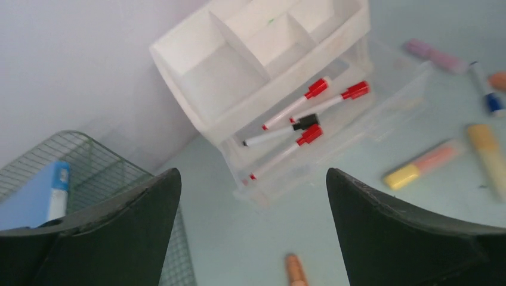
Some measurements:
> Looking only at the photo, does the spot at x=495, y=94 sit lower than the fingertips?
No.
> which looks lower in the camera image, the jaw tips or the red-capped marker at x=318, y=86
The jaw tips.
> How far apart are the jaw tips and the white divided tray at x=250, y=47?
Approximately 202 millimetres.
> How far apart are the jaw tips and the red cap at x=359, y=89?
Approximately 225 millimetres.
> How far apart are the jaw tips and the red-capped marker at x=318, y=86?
Approximately 228 millimetres.
